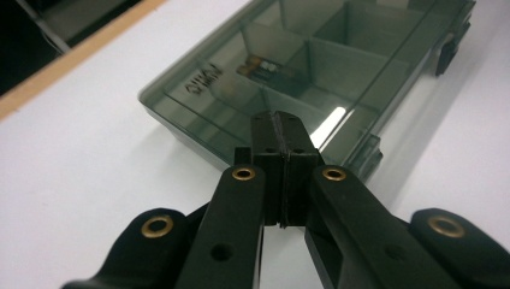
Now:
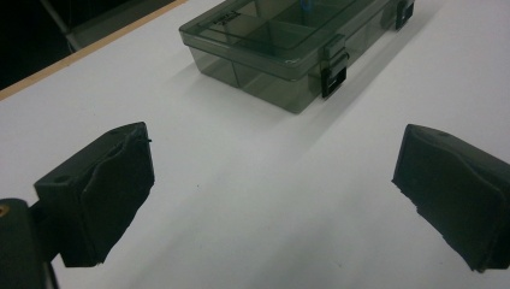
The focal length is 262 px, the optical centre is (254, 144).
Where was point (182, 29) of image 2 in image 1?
[140, 99]
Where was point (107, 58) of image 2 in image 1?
[64, 101]
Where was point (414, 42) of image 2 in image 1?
[464, 98]
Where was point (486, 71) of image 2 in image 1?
out of view
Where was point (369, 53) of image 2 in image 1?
[402, 116]
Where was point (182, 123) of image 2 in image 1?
hidden
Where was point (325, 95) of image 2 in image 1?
hidden
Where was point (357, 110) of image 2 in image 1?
hidden
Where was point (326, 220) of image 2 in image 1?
out of view
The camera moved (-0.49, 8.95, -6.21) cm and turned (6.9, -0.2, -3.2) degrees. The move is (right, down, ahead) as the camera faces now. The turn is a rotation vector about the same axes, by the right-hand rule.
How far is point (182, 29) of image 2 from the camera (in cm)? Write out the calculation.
Match in image 1: (140, 99)
Lens distortion: small
With the camera's turn undone = (140, 99) rotated by (-6.9, 0.2, 3.2) degrees = (145, 125)
Shift in y = 125 - 29 = 96 px
Pixels from centre = 125 - 144 = -19 px
Depth = (focal length * move down - pixels from centre * move ahead) / shift = (262 * 8.95 - (-19) * (-6.21)) / 96 = (2344.9 - 117.99) / 96 = 2226.91 / 96 = 23.2 cm
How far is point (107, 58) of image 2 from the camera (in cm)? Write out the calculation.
Match in image 1: (64, 101)
Lens distortion: small
With the camera's turn undone = (64, 101) rotated by (-6.9, 0.2, 3.2) degrees = (70, 123)
Shift in y = 123 - 58 = 65 px
Pixels from centre = 123 - 144 = -21 px
Depth = (focal length * move down - pixels from centre * move ahead) / shift = (262 * 8.95 - (-21) * (-6.21)) / 65 = (2344.9 - 130.41) / 65 = 2214.49 / 65 = 34.1 cm
